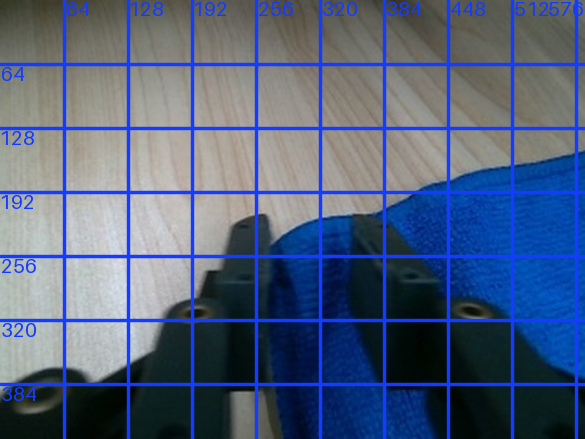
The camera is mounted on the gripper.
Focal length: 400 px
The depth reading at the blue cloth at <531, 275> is 102 mm.
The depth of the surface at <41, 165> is 121 mm.
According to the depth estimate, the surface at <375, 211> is 122 mm from the camera.
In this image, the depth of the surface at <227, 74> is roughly 147 mm.
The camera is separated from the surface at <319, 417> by 82 mm.
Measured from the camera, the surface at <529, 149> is 146 mm away.
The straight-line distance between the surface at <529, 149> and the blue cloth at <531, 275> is 64 mm.
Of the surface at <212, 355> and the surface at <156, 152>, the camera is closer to the surface at <212, 355>.
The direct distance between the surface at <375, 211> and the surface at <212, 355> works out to 79 mm.
